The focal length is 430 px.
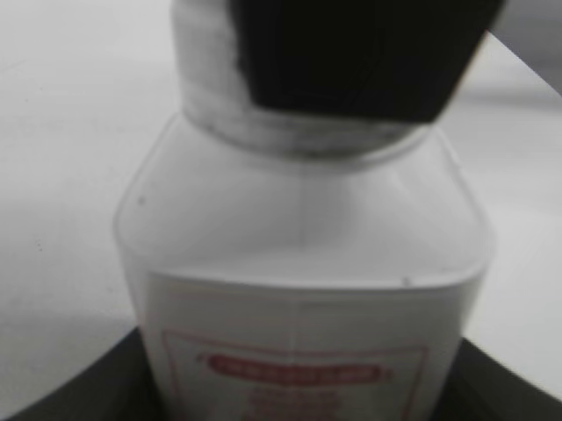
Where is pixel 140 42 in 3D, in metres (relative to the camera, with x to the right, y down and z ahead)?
(-0.117, -0.129, 0.365)

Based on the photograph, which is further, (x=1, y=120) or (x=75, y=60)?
(x=75, y=60)

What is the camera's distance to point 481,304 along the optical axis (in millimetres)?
165

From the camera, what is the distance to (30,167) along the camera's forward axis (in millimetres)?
216

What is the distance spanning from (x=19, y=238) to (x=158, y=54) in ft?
0.699

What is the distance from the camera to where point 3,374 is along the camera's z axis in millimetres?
132

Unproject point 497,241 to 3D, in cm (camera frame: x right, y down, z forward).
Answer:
(9.6, 2.0, 19.4)

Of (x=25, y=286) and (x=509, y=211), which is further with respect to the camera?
(x=509, y=211)

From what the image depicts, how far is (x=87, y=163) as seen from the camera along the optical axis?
22.2 cm

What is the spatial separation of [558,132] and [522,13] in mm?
397

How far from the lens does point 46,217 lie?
18.8 cm

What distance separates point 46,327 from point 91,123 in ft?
0.471

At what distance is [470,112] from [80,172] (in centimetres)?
24.8

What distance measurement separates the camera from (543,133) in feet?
0.919

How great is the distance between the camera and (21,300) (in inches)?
6.04

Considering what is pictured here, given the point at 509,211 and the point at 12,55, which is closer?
the point at 509,211

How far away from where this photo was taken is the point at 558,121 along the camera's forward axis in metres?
0.295
